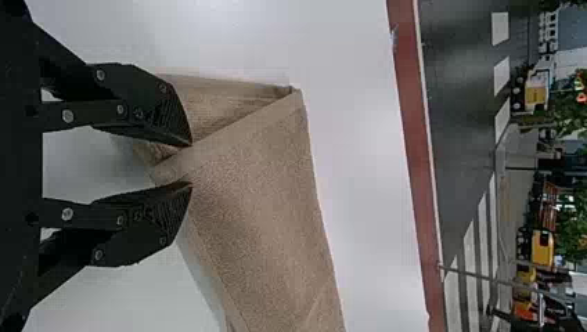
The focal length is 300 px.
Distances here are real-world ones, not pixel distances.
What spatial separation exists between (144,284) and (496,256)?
7.621m

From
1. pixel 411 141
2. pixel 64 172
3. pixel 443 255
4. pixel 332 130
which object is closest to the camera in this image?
pixel 64 172

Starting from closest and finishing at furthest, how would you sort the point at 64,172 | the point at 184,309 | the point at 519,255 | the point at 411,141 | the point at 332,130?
1. the point at 64,172
2. the point at 184,309
3. the point at 332,130
4. the point at 411,141
5. the point at 519,255

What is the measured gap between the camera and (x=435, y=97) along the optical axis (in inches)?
125.09

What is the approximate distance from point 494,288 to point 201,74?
7764 millimetres

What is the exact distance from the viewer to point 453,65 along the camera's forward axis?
365.5 cm

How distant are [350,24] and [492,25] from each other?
652.4 cm

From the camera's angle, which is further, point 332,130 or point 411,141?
point 411,141

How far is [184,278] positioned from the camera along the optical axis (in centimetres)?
26.6

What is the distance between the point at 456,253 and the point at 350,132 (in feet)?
14.177

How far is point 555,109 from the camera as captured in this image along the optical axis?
7031 mm

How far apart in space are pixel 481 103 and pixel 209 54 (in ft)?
18.592

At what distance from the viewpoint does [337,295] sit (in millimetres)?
401

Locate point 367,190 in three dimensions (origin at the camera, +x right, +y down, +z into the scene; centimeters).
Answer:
(11.1, 3.8, 45.0)

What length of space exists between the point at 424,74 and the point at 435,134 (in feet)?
2.246

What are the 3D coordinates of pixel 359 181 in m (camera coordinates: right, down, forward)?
(0.095, 0.025, 0.437)

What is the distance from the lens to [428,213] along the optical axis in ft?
10.284

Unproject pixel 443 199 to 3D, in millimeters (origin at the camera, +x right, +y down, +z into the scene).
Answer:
(1757, 413, 3495)

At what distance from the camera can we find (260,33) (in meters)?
0.303

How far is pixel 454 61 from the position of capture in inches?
144.96

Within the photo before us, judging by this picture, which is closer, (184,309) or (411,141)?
(184,309)

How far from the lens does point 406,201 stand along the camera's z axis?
1.760 ft
